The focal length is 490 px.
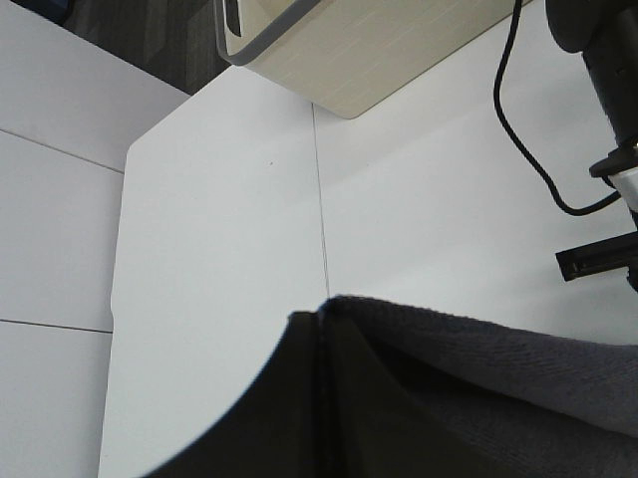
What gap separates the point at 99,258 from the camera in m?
1.123

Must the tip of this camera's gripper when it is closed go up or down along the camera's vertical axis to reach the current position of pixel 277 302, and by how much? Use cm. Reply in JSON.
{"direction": "down", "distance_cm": 9.1}

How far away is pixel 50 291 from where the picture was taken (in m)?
1.009

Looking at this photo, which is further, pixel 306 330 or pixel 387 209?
pixel 387 209

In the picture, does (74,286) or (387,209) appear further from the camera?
(74,286)

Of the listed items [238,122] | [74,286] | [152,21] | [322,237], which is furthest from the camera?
[152,21]

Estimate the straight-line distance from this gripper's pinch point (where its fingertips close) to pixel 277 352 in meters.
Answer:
0.027

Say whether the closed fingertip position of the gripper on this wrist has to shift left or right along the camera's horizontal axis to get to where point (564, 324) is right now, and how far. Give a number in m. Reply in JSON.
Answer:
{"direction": "right", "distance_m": 0.224}

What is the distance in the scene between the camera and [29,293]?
3.205ft

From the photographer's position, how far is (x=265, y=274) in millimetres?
748

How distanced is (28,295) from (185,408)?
16.91 inches

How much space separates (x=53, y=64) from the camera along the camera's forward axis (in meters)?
1.272

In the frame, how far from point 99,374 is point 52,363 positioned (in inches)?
3.74

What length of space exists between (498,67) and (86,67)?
1.174 meters

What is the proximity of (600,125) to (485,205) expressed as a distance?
13.0cm

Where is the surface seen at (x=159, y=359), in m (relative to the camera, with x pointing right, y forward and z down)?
(-0.278, 0.876, 0.253)

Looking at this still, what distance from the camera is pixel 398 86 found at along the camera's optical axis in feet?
2.160

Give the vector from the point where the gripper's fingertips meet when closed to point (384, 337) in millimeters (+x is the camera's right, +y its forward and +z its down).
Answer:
(17, 5, -1)

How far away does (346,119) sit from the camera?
0.719 meters

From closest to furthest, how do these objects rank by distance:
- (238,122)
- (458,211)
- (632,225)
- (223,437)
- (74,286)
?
(223,437) < (632,225) < (458,211) < (238,122) < (74,286)

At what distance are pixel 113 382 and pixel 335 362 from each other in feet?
3.292

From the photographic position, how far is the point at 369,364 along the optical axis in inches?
3.55

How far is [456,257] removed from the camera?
540mm

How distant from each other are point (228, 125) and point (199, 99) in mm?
158

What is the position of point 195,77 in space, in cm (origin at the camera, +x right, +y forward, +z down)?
(-67.8, 276.6, -78.6)

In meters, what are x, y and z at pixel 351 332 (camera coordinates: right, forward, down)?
(0.007, 0.104, 0.024)

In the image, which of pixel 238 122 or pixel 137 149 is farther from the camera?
pixel 137 149
